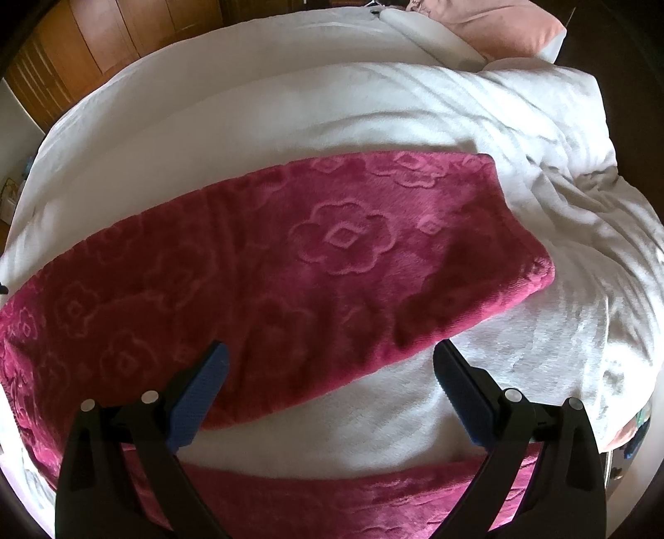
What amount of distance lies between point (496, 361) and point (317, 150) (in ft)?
0.854

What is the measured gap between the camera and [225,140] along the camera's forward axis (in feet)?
0.785

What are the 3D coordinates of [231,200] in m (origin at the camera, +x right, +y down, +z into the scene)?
(-0.092, -0.068, 0.221)

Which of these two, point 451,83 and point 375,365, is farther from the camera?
point 451,83

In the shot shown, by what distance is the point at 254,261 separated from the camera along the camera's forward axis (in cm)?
20.8

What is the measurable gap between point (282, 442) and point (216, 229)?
19.7 cm

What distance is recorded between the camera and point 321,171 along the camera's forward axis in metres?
0.226

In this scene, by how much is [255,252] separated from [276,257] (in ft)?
0.063

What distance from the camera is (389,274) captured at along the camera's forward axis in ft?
0.682

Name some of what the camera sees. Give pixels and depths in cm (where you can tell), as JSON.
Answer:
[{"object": "rumpled white duvet", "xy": [581, 186]}, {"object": "pink pillow", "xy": [506, 29]}, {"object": "white bed", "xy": [290, 103], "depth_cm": 25.0}]

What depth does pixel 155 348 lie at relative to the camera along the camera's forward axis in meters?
0.184

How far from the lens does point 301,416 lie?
0.186m

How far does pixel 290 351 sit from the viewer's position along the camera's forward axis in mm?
188

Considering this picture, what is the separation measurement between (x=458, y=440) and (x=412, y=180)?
0.252m

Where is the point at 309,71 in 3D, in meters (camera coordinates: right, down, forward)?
(-0.027, -0.268, 0.264)

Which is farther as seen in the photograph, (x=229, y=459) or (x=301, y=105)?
(x=301, y=105)

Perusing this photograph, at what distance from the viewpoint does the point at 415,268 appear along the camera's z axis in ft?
0.683
